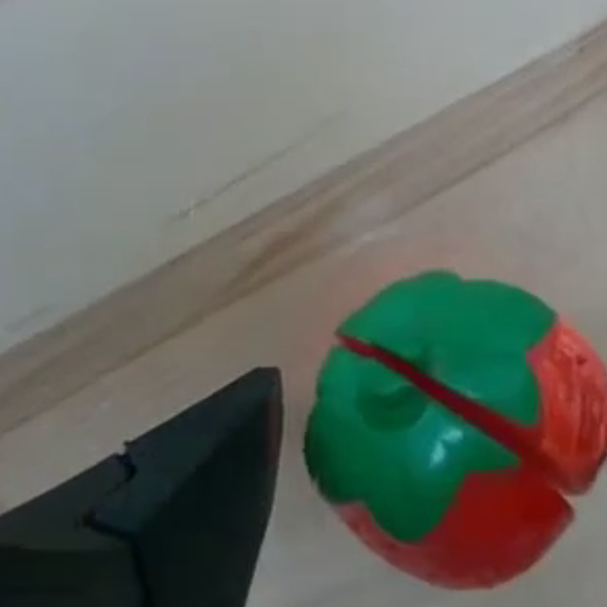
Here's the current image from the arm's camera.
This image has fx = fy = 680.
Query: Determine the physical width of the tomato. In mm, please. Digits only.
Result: 38
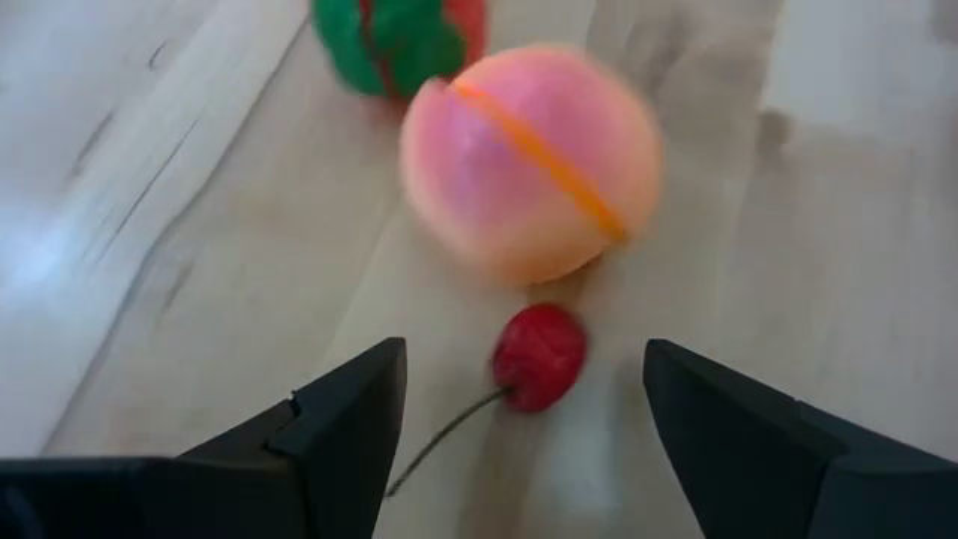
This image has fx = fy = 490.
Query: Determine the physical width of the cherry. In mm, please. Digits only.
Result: 19
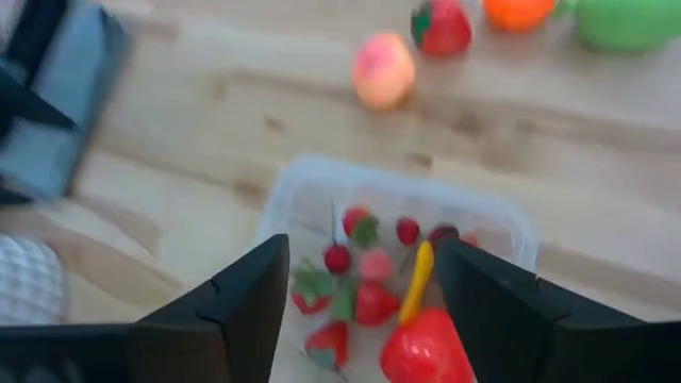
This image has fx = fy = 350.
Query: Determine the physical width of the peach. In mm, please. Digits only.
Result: 50
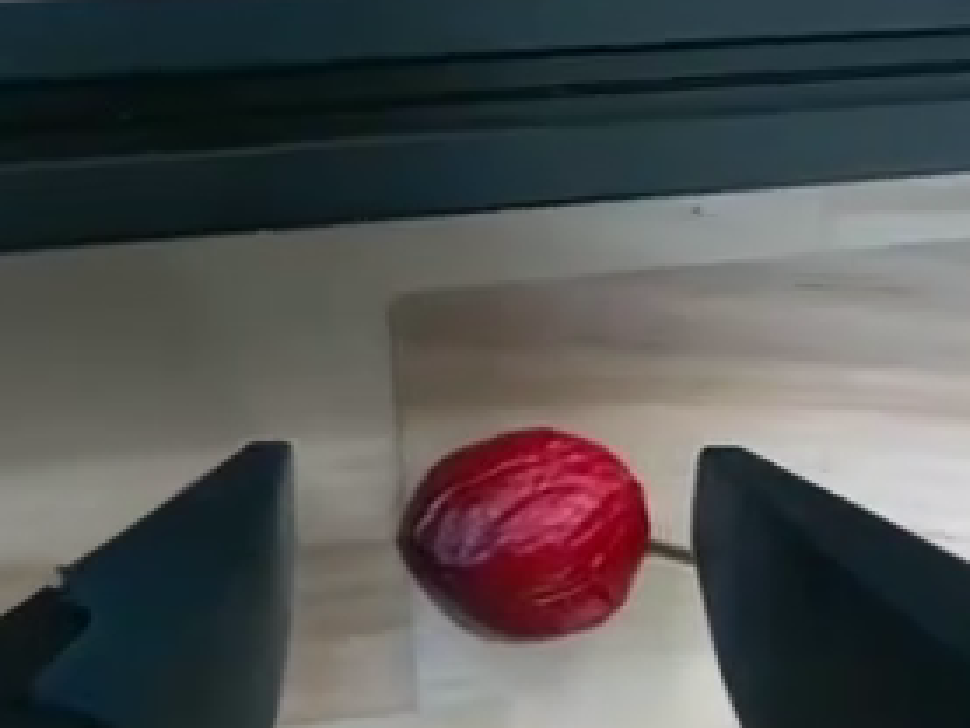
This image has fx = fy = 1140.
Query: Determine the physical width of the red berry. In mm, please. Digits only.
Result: 21
